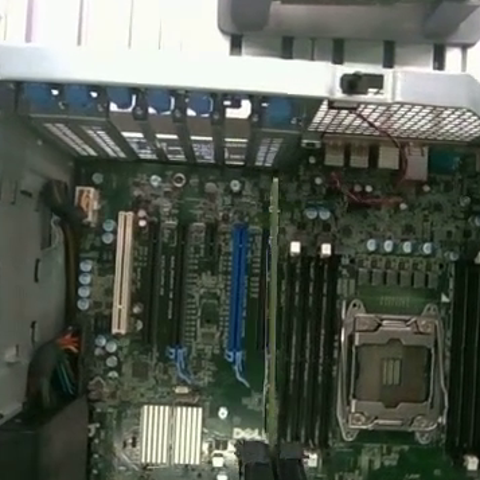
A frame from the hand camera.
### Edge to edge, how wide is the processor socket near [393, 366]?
7.7 cm

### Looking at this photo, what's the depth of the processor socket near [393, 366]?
38.9 cm

